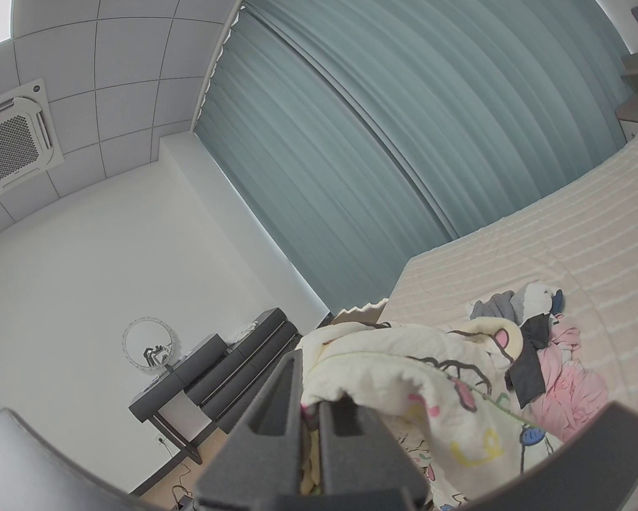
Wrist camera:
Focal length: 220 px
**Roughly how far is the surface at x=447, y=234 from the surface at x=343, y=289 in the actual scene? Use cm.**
116.5cm

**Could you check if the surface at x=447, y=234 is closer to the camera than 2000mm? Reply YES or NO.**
YES

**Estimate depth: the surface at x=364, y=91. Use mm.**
1158mm

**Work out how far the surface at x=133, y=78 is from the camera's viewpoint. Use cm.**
109.8cm

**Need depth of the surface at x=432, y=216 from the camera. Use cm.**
136.6cm

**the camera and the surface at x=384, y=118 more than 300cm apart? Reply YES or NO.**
NO

